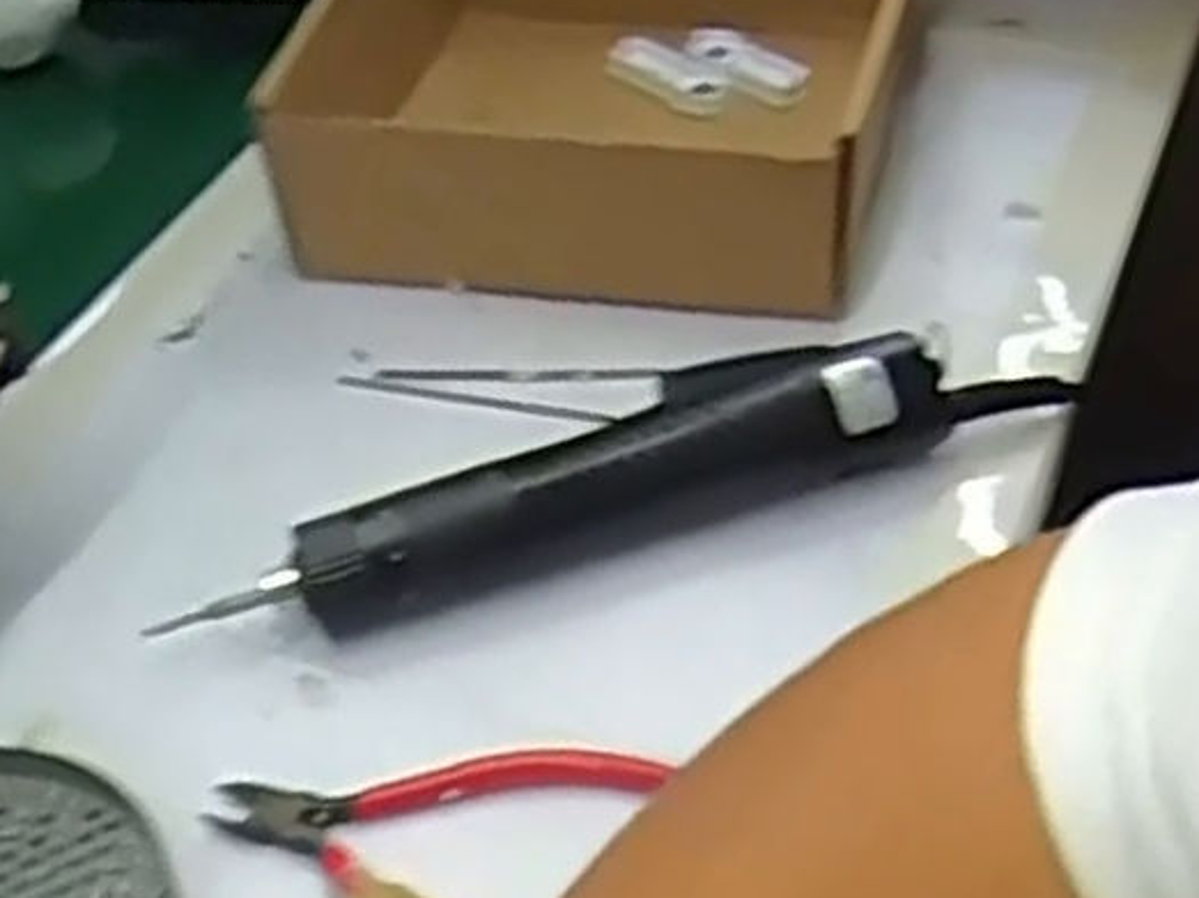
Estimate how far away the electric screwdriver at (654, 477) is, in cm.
49.5
